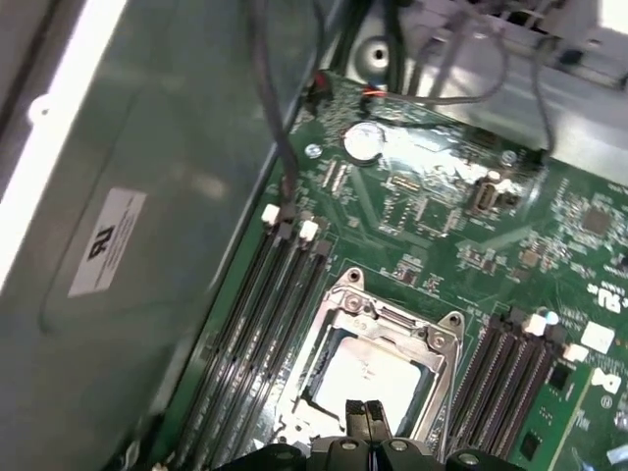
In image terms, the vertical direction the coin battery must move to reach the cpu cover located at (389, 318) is down.
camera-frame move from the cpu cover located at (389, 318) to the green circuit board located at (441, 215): 3 cm right, 5 cm up and 1 cm forward
